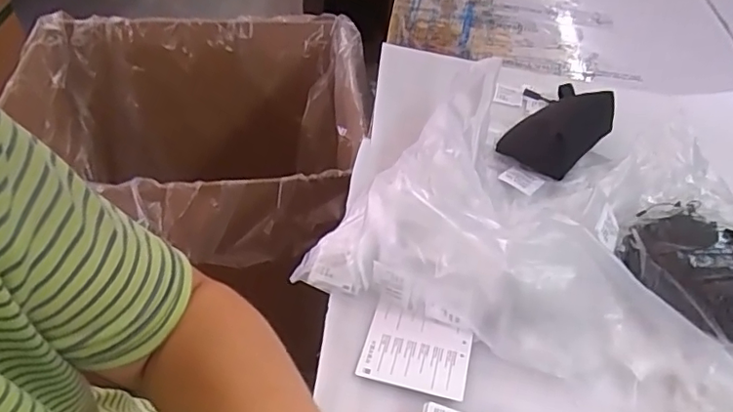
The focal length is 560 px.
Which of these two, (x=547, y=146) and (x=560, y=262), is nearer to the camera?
(x=560, y=262)

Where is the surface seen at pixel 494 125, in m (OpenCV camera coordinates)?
(0.159, -0.100, 0.686)

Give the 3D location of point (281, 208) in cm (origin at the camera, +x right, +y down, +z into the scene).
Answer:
(-13.2, 0.3, 88.7)

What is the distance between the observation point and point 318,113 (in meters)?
1.24

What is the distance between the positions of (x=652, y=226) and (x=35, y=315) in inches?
20.11

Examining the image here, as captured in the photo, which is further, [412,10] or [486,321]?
[412,10]

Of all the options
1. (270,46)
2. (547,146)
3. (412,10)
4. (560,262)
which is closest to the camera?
(560,262)

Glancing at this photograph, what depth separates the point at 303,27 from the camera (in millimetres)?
1177

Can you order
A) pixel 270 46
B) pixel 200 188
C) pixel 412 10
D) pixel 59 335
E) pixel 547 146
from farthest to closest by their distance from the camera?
pixel 270 46 > pixel 412 10 > pixel 200 188 > pixel 547 146 > pixel 59 335

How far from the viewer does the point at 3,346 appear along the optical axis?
9.74 inches

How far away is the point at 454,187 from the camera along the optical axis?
0.52 m

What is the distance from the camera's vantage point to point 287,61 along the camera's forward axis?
1205 millimetres

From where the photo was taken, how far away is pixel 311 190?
0.88 m

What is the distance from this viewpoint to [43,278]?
0.25m

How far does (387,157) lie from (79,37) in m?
0.83

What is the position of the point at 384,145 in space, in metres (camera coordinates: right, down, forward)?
(0.021, -0.071, 0.655)

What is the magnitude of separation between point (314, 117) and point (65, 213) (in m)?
1.00

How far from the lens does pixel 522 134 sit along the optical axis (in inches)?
25.10

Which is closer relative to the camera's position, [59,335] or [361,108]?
[59,335]

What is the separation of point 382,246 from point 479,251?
9.0 centimetres

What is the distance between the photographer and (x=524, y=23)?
95.3cm

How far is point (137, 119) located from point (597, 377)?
110.1 cm

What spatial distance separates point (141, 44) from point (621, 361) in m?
1.08
